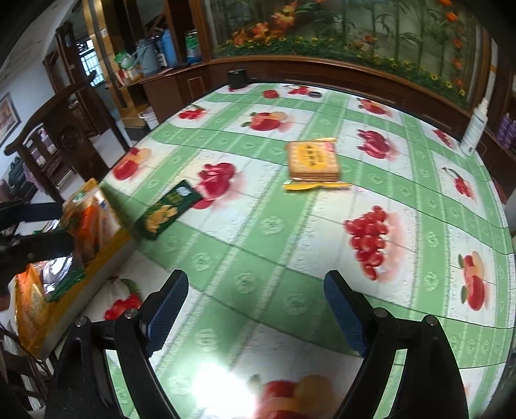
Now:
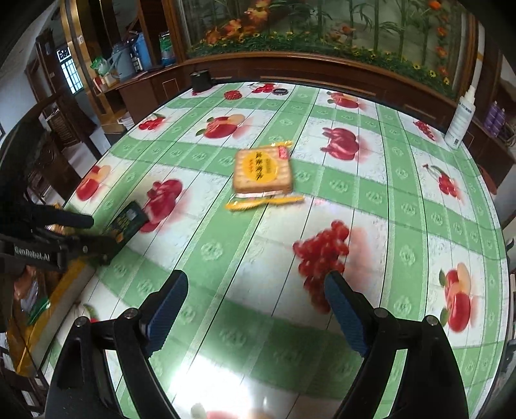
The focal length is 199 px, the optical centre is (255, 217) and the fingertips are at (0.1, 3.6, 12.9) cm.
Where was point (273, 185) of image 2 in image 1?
[325, 172]
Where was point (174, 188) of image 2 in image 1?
[227, 171]
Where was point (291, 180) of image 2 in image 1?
[338, 170]
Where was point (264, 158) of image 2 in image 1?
[314, 149]
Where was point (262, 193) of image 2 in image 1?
[314, 178]
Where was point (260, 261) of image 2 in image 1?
[317, 235]
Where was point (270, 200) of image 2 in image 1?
[321, 185]
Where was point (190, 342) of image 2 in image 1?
[252, 310]
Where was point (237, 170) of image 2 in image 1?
[291, 158]
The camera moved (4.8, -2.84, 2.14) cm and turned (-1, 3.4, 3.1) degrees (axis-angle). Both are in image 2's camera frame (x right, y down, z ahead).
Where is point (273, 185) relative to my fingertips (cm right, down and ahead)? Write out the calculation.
In image 1: (325, 172)
Lens distortion: too large to triangulate
Depth by eye ≈ 20.6 cm
Right of the camera = (x − centre x) × depth / focal length = (273 − 255) × 20.6 / 199 = 1.9 cm
Down from the camera = (y − centre y) × depth / focal length = (185 − 217) × 20.6 / 199 = -3.3 cm
Offset = (right, down, depth) − fingertips = (1.9, -3.3, 20.6) − (0.1, 3.6, 12.9) = (1.8, -6.9, 7.7) cm
Between the fingers? no
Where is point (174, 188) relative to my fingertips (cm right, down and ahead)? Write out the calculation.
In image 1: (227, 171)
Lens distortion: too large to triangulate
Depth by eye ≈ 24.4 cm
Right of the camera ≈ -10.7 cm
Down from the camera ≈ -3.8 cm
Offset = (right, down, depth) − fingertips = (-10.7, -3.8, 24.4) − (0.1, 3.6, 12.9) = (-10.8, -7.4, 11.5) cm
Between the fingers? no
